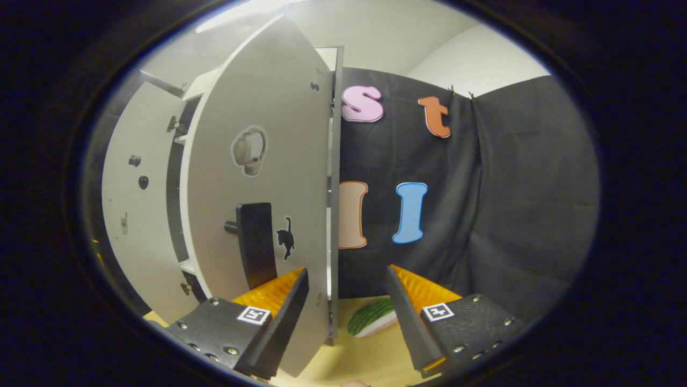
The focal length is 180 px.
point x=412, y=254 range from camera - 73.6 cm.
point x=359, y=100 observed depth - 66.5 cm.
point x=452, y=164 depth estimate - 72.8 cm.
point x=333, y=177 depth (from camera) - 32.8 cm.
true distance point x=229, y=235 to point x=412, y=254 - 79.4 cm.
